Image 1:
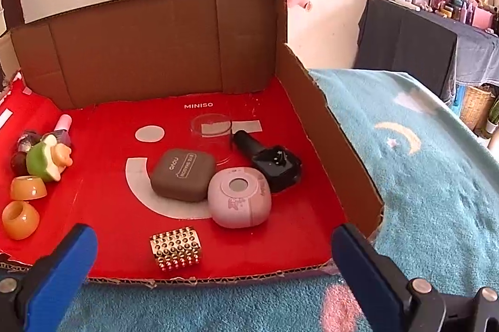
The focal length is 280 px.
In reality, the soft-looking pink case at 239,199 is 5 cm wide.
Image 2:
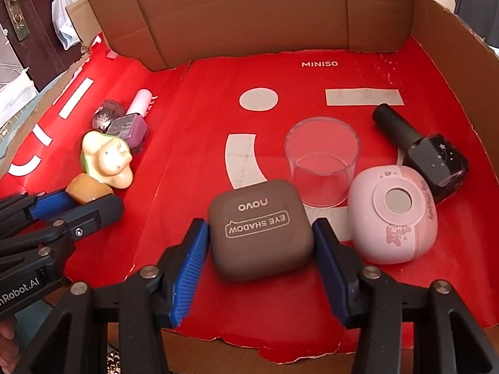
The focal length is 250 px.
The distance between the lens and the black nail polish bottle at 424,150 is 12 cm.
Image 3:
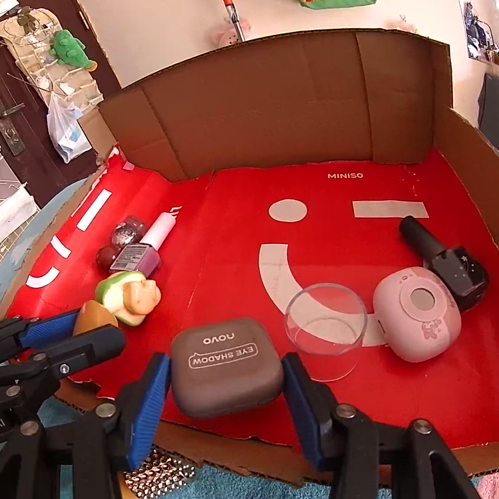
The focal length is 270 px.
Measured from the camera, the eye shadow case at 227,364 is 11 cm away.
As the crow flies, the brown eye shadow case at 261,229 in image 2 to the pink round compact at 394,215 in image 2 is 6 cm.
